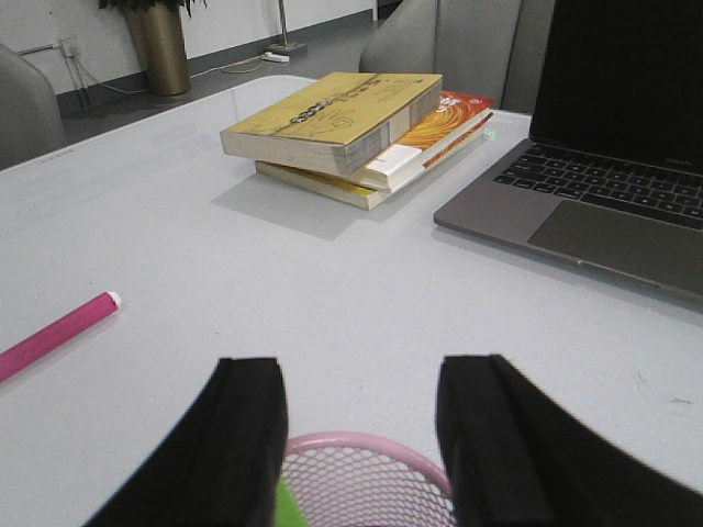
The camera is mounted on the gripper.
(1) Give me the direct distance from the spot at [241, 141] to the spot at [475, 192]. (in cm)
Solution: 22.9 cm
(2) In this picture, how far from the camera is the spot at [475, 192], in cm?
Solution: 50.8 cm
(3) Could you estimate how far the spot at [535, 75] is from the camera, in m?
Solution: 0.938 m
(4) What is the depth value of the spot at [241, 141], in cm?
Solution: 52.2 cm
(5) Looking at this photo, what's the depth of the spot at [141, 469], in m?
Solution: 0.078 m
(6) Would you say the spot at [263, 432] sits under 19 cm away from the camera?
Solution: yes
